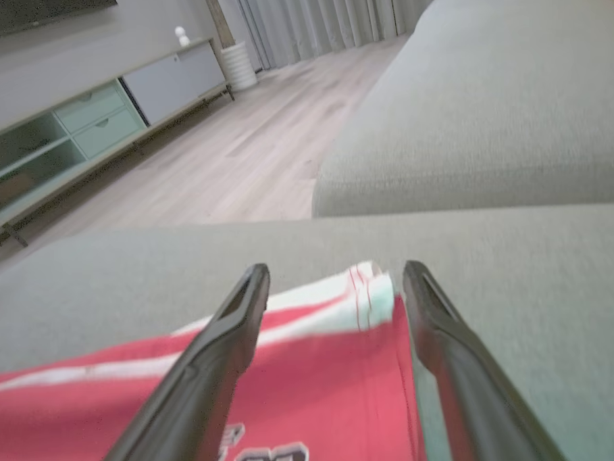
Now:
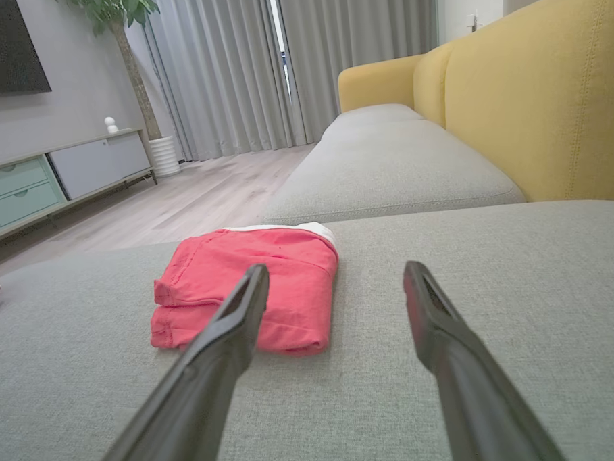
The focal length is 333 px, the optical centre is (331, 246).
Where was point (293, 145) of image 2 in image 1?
[380, 39]
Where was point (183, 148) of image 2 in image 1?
[259, 54]
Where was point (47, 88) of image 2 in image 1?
[113, 2]
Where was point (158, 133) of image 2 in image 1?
[231, 40]
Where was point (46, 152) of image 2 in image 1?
[119, 76]
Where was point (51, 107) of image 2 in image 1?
[121, 23]
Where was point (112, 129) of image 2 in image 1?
[183, 41]
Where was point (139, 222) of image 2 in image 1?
[214, 148]
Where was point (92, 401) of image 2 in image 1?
out of view
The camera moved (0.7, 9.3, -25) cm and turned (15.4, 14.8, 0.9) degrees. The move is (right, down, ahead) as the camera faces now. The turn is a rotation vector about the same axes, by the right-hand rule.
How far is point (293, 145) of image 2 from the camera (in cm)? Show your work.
Match in image 1: (380, 39)
Lens distortion: small
With the camera's turn undone = (380, 39) rotated by (-15.4, -14.8, -0.9) degrees = (290, 148)
Shift in x = 290 − 293 = -3 px, too small to triangulate
Depth ≈ 370.5 cm
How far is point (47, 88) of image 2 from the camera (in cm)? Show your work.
Match in image 1: (113, 2)
Lens distortion: too large to triangulate
Depth ≈ 226.4 cm
